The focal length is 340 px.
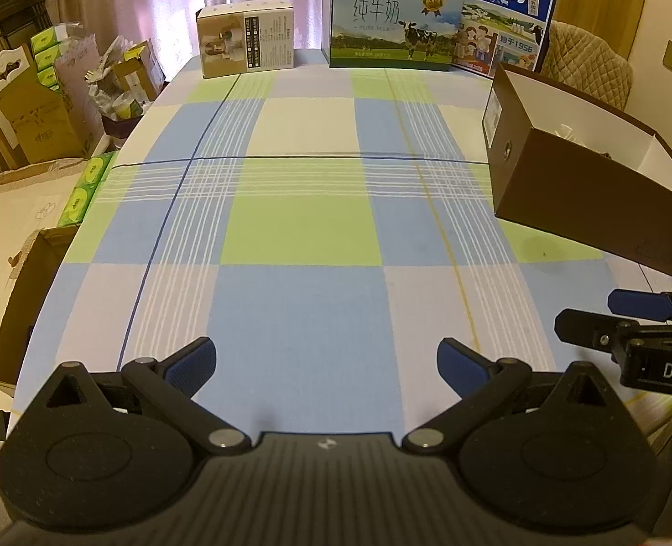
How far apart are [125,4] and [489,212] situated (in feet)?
5.78

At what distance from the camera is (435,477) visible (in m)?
0.05

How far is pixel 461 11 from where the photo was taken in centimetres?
50.9

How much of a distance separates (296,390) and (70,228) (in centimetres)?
59.9

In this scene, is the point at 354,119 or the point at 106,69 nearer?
the point at 354,119

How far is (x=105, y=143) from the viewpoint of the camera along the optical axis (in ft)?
3.19

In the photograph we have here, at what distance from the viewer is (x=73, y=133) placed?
808mm

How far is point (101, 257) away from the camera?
0.29 metres

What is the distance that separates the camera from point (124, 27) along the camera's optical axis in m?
1.07

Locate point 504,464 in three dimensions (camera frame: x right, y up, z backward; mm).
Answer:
(31, -35, -50)

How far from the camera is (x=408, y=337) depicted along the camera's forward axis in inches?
10.37

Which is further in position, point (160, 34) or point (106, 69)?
point (160, 34)

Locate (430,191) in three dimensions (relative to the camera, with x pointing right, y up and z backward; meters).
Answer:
(0.111, 0.094, -0.378)

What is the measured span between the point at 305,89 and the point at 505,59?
0.47m

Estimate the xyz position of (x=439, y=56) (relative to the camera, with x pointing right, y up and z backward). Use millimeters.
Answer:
(225, 460, -598)

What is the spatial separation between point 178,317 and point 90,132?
112.4cm

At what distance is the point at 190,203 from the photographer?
13.63 inches

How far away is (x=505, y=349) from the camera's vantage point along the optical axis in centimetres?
25.8

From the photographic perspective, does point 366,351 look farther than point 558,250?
No

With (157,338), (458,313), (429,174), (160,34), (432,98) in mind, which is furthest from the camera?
(160,34)

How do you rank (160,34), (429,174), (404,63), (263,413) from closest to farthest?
(263,413) → (429,174) → (404,63) → (160,34)

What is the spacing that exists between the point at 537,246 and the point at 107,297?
17.55 inches

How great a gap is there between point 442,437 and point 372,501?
0.02 metres
